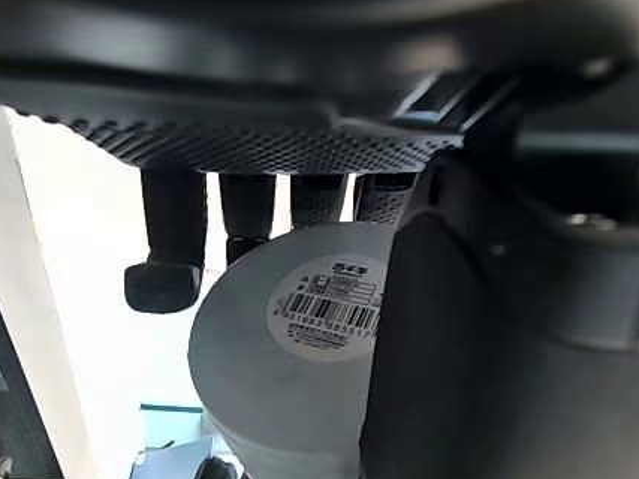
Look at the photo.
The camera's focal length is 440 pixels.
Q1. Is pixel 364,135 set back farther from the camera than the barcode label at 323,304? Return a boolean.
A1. false

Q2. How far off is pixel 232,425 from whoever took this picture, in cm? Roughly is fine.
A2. 9

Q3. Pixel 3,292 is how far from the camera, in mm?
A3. 282

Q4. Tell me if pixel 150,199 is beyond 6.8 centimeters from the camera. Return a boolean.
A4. true

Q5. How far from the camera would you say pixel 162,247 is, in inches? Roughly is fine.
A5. 5

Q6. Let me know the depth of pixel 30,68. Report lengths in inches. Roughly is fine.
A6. 2

